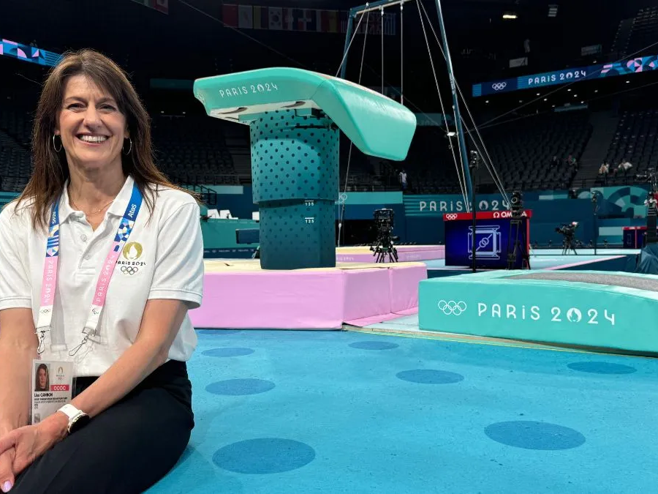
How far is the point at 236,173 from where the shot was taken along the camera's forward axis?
17727 mm

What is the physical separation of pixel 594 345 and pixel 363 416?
1.36 m

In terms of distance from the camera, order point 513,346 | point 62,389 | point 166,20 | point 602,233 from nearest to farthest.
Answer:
point 62,389, point 513,346, point 602,233, point 166,20

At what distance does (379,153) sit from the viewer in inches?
130

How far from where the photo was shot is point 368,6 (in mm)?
6132

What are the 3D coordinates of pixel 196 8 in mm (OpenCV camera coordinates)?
(-4287, -7682, 16039)

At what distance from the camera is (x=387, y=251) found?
628 cm

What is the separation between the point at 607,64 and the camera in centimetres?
1742

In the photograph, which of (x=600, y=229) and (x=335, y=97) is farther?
(x=600, y=229)

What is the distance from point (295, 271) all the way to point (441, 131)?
19.4 m

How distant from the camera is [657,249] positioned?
22.3ft

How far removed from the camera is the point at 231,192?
16169 mm

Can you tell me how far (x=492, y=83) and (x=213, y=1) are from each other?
10.9m

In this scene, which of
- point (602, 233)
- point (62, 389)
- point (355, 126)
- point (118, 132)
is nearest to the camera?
point (62, 389)

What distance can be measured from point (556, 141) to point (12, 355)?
67.5ft

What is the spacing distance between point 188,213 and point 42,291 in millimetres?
374

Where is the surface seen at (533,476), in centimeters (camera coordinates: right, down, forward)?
(46, 52, 118)

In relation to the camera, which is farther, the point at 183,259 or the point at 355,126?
the point at 355,126

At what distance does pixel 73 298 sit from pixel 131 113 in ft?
1.55

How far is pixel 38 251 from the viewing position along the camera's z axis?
116 cm

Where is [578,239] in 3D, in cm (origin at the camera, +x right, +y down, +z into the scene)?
(632, -19, 1322)

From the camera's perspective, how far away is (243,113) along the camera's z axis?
3459 mm

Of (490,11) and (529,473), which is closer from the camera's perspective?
(529,473)
